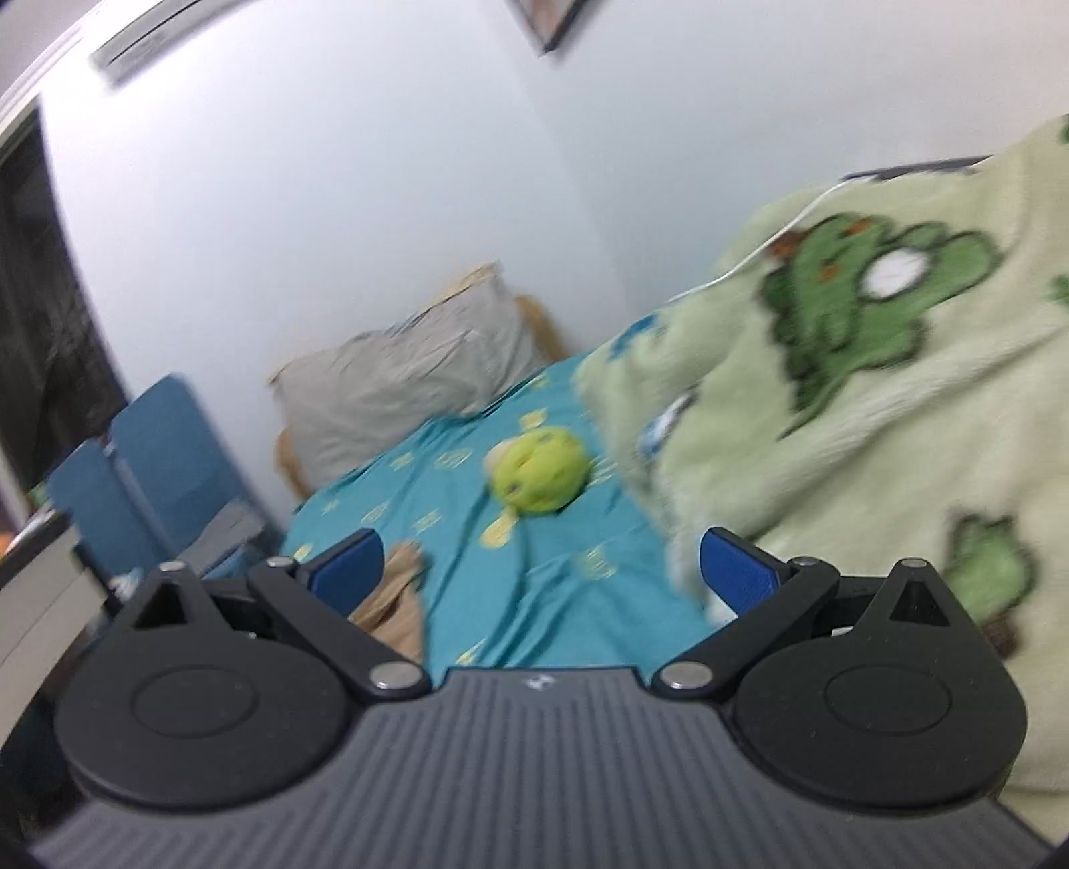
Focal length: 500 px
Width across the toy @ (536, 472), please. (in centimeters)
13.9 cm, roughly.

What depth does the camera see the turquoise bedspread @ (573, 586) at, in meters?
Close to 0.487 m.

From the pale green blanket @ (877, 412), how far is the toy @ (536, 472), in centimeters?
The distance is about 49.0 cm.

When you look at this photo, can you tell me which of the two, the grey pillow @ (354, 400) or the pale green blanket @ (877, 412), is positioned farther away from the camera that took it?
The grey pillow lies farther out.

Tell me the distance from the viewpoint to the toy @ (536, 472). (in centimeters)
It's about 63.7 cm away.

